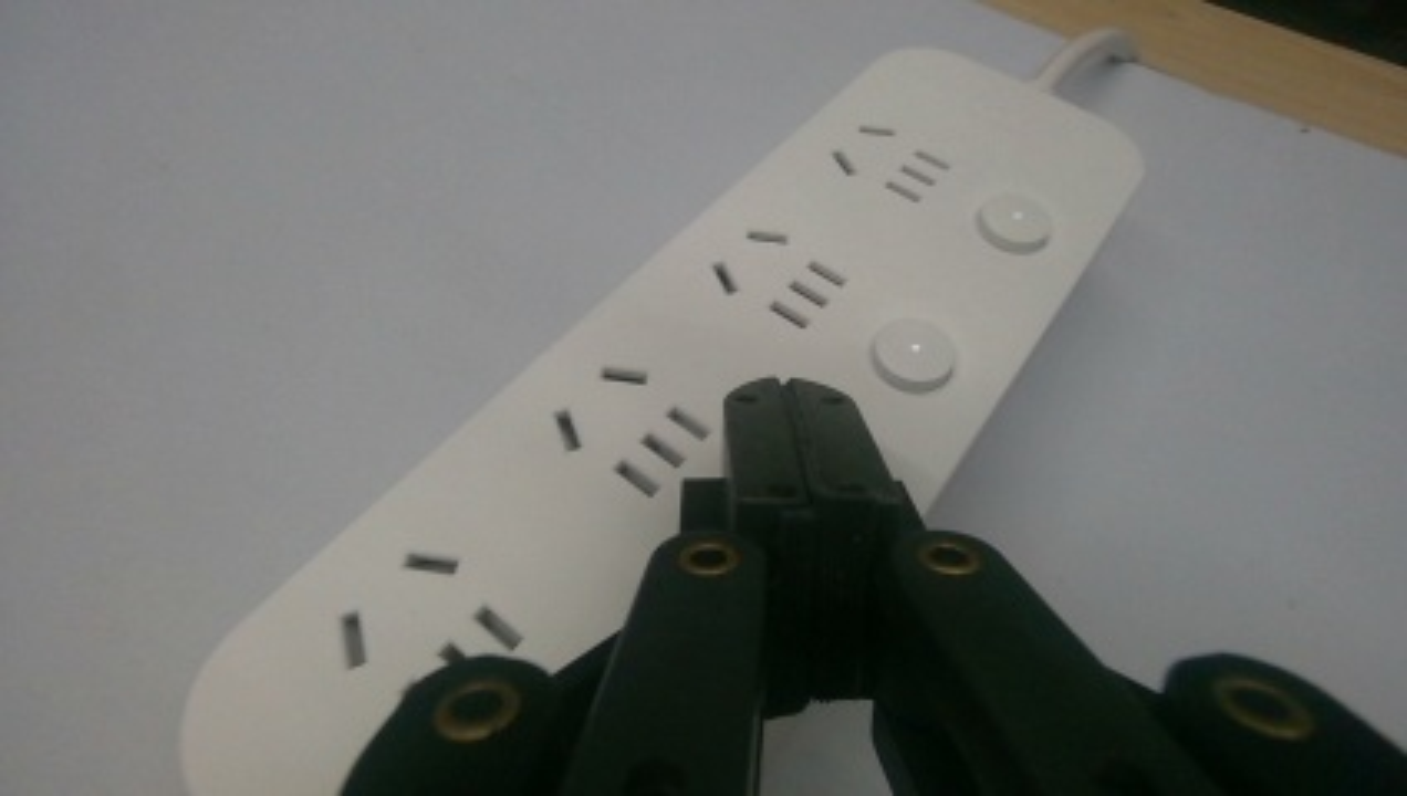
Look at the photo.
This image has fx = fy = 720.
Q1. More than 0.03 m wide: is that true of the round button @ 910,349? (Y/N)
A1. N

